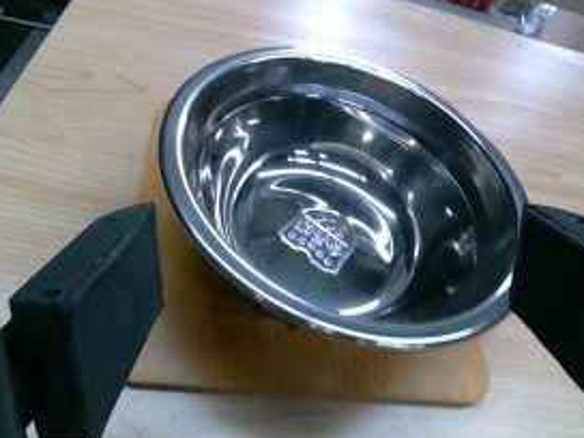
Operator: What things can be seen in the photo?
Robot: Metal bowl, wooden board, table, black gripper fingers
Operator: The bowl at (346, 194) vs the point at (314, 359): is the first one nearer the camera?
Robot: No
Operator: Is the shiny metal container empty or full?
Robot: It is empty.
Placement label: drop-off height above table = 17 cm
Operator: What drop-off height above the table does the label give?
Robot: 17 cm
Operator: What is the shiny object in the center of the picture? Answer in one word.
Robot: Bowl
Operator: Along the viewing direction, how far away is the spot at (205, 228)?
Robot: 12.8 cm
